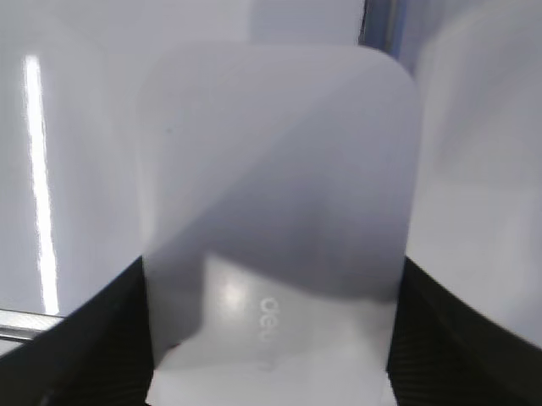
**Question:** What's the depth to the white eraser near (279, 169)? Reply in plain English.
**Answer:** About 9.0cm from the camera.

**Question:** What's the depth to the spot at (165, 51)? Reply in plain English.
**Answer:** About 19.4cm from the camera.

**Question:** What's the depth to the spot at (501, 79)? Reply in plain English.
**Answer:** About 18.9cm from the camera.

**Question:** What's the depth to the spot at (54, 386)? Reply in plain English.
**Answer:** About 6.1cm from the camera.

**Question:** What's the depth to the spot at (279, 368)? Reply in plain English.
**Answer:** About 10.3cm from the camera.

